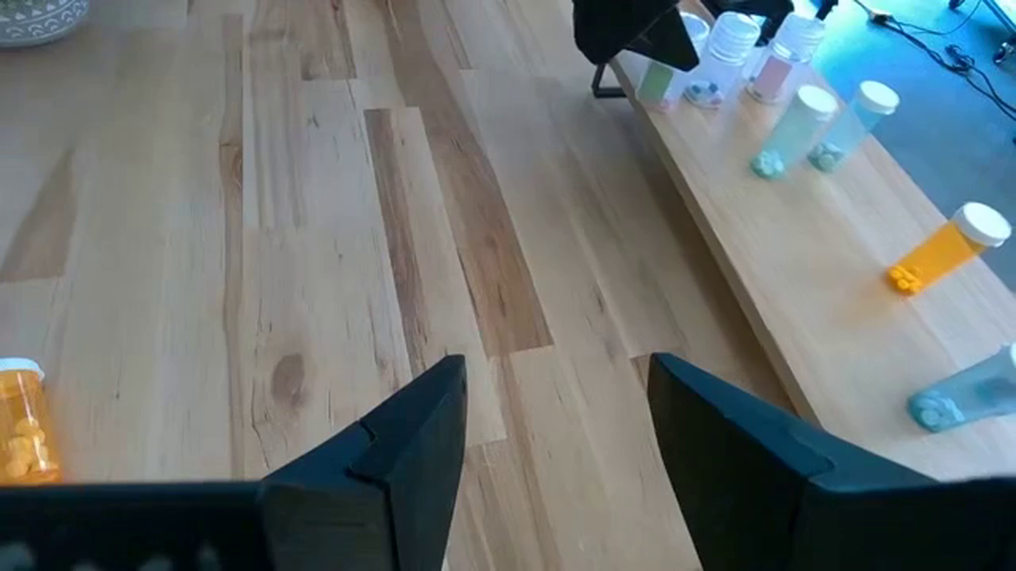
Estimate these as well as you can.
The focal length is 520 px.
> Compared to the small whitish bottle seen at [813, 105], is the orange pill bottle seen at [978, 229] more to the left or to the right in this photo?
right
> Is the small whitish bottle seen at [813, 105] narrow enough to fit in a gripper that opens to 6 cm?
yes
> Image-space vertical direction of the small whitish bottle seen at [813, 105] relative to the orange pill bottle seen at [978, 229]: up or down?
up
